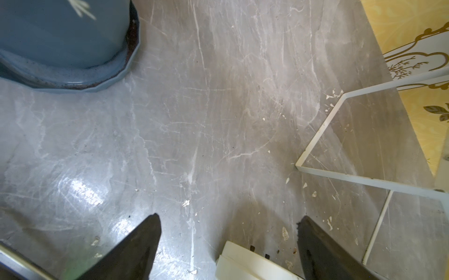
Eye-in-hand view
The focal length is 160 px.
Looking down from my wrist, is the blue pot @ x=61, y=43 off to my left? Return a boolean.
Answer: true
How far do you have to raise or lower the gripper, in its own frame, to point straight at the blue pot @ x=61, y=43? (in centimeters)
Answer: up 9.3 cm
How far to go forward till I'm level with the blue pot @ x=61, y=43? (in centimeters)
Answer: roughly 7.0 cm
